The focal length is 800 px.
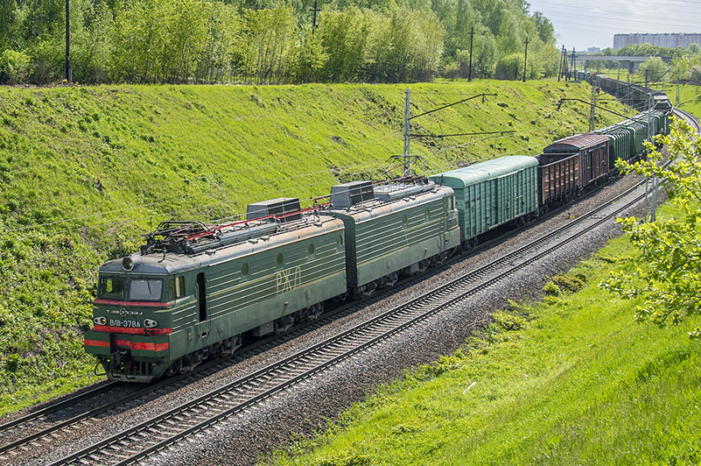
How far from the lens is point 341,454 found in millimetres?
17794

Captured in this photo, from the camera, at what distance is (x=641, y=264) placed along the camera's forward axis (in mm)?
16020

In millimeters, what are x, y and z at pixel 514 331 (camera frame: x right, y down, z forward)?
(5489, 3319, 27276)

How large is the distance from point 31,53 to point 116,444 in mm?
34465

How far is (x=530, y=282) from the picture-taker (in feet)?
107

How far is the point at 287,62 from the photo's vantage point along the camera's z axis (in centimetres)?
6930

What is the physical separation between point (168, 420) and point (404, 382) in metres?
6.94

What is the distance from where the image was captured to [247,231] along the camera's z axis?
24.5 m

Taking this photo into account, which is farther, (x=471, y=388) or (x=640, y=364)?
(x=471, y=388)

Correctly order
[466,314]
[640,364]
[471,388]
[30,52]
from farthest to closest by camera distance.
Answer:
[30,52], [466,314], [471,388], [640,364]

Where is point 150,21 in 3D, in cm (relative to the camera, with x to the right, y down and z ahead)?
(-1270, -1345, 4986)

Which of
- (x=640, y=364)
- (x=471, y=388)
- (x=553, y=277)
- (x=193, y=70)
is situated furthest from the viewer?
(x=193, y=70)

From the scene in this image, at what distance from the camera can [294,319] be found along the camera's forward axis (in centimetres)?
2724

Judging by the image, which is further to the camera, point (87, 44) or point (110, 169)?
point (87, 44)

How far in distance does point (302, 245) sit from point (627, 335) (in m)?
10.1

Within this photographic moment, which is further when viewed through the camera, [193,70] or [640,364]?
[193,70]

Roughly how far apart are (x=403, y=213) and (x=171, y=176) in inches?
505

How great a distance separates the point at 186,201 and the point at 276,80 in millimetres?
33927

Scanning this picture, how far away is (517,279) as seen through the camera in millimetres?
32791

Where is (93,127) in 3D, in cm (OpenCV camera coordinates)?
(-1250, -513, 3791)

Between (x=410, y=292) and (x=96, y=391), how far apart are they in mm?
13855

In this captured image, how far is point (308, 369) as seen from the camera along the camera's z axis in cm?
2239

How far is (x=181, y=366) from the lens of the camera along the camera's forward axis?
22.2m
